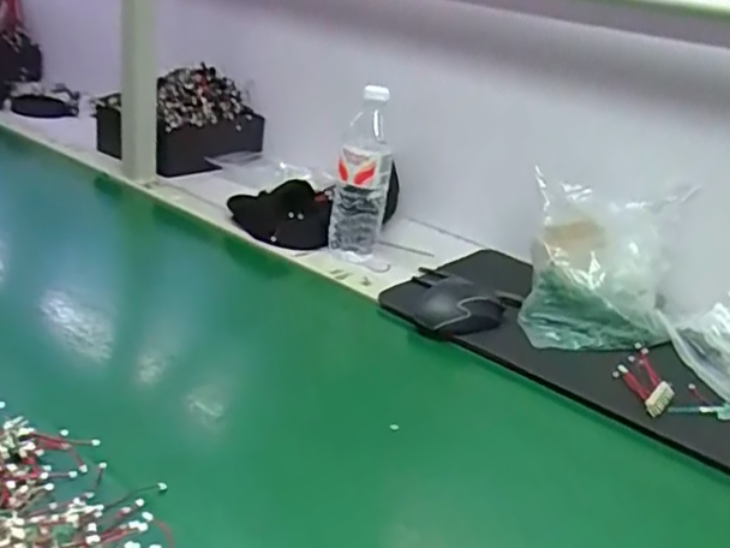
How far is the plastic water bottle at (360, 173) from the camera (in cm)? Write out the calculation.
Edge pixels: (378, 85), (349, 260)
Real size ≈ 23.4 cm
Size in the image = √((378 - 349)² + (260 - 85)²) = 177 px
Focal length ≈ 690 px
Depth = focal length × real size / size in the image = 690 × 23.4 / 177 = 91.2 cm
